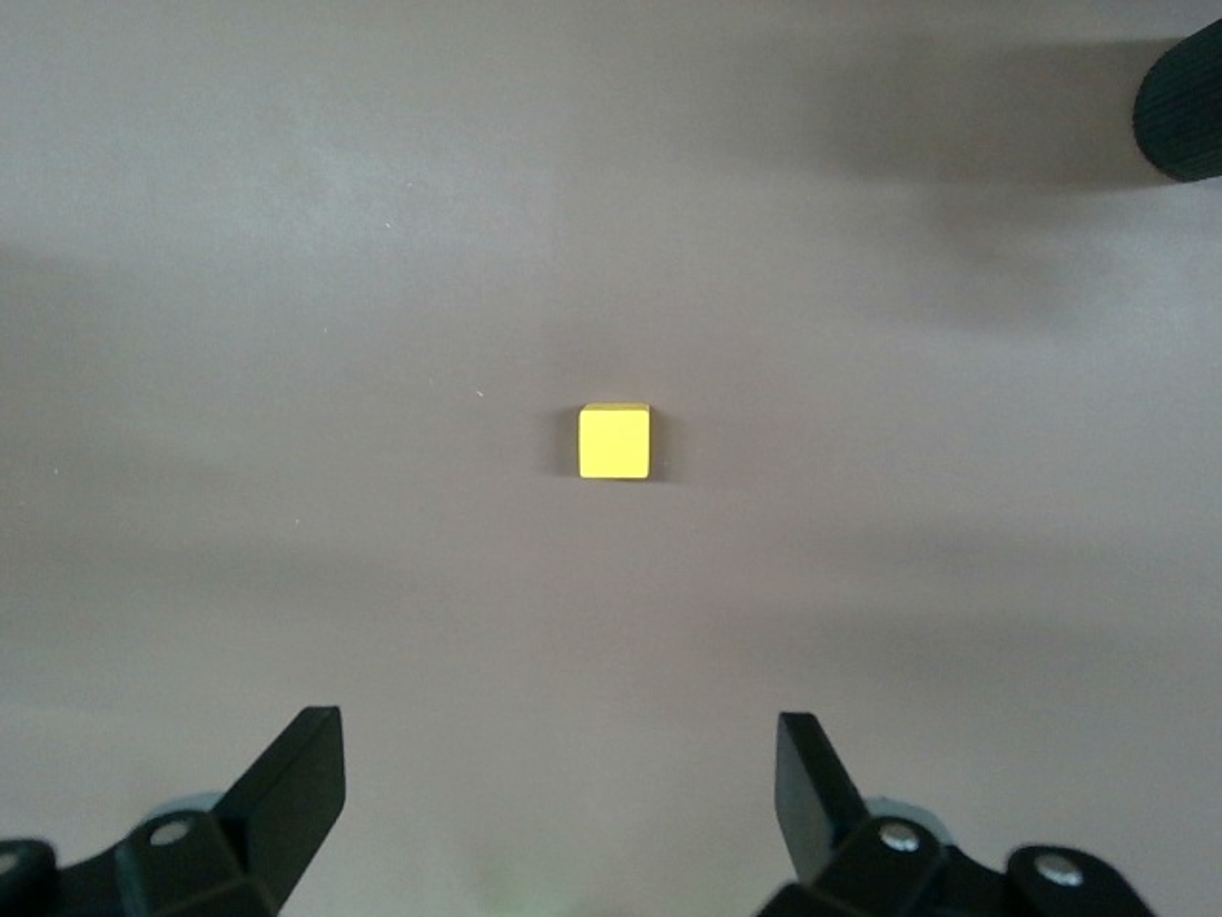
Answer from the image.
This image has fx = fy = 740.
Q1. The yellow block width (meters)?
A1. Approx. 0.049 m

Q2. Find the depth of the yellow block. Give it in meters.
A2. Approx. 0.530 m

